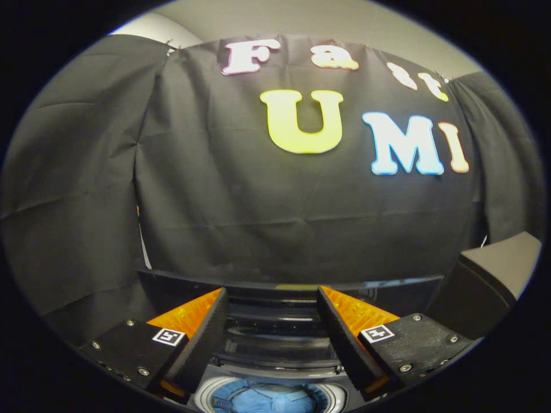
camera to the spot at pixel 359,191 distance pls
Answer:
65.2 cm
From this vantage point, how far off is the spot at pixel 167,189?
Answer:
57.1 cm
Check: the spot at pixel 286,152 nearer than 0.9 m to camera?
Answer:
Yes
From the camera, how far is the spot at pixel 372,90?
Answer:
59.7 cm
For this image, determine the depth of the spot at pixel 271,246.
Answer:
66.9 cm
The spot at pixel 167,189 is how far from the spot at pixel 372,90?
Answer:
95.8 cm
